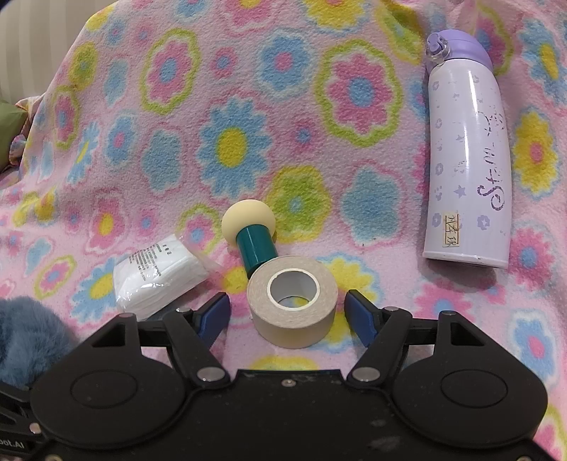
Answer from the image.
Is the beige tape roll at pixel x=293, y=301 in excess of 7 cm from the lens? Return a boolean.
True
Is the lilac bottle at pixel x=468, y=159 nearer to the point the photo was taken from than point x=308, y=212? Return a boolean.
True
Looking at this photo, what's the depth of the sponge puff at pixel x=247, y=231?
Roughly 16.7 cm.
Work out how far point x=100, y=232 is from the camera's viewpoint.
Roughly 21.7 cm.
